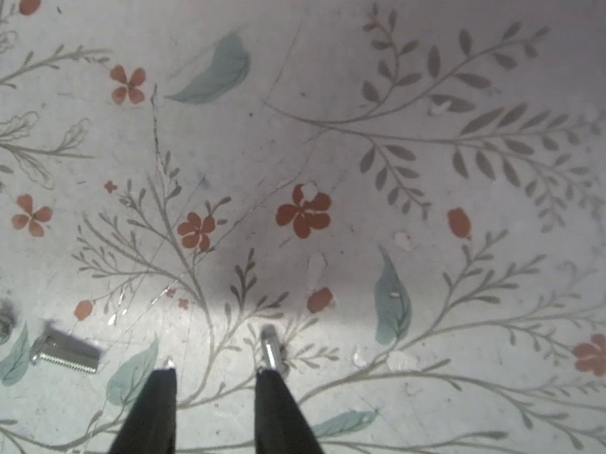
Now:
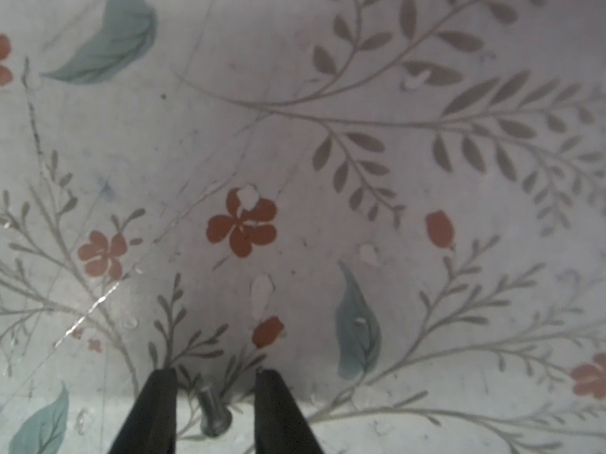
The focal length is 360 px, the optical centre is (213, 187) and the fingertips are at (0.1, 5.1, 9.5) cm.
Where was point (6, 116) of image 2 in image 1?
[136, 125]
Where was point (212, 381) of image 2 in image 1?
[274, 339]
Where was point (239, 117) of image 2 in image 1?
[305, 131]
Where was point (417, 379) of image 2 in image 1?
[441, 348]
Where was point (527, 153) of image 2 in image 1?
[528, 165]
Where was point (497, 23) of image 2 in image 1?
[501, 68]
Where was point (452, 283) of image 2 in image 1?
[469, 267]
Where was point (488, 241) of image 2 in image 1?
[498, 234]
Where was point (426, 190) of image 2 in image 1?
[448, 191]
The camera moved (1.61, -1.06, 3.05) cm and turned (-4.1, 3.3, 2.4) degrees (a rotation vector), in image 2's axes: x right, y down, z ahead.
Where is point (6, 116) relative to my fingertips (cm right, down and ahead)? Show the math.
Match in image 1: (136, 125)
Lens distortion: small
Without the rotation = (136, 125) rotated by (4.1, -3.3, -2.4) degrees = (110, 101)
Parallax in x = 110 - 6 = 104 px
Pixels from centre = 110 - 213 = -103 px
Depth = (focal length × move right - pixels from centre × move ahead) / parallax = (360 × 1.61 - (-103) × 3.05) / 104 = (579.6 - (-314.15)) / 104 = 893.75 / 104 = 8.6 cm
Right of the camera = (x - centre x) × depth / focal length = (6 - 213) × 8.6 / 360 = -4.9 cm
Down from the camera = (y - centre y) × depth / focal length = (116 - 187) × 8.6 / 360 = -1.7 cm
Offset = (right, down, depth) - fingertips = (-4.9, -1.7, 8.6) - (0.1, 5.1, 9.5) = (-5.0, -6.8, -0.9) cm
Between the fingers? no
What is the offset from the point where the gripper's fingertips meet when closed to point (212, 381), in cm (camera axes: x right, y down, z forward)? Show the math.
Match in image 1: (274, 339)
Lens distortion: small
Without the rotation = (274, 339) rotated by (4.1, -3.3, -2.4) degrees = (257, 306)
Parallax in y = 306 - 381 = -75 px
Pixels from centre = 306 - 187 = 119 px
Depth = (focal length × move down - pixels from centre × move ahead) / parallax = (360 × (-1.06) - 119 × 3.05) / (-75) = (-381.6 - 362.95) / (-75) = -744.55 / (-75) = 9.9 cm
Right of the camera ≈ 0.0 cm
Down from the camera ≈ 5.0 cm
Offset = (right, down, depth) - fingertips = (0.0, 5.0, 9.9) - (0.1, 5.1, 9.5) = (-0.1, -0.1, 0.4) cm
Between the fingers? yes
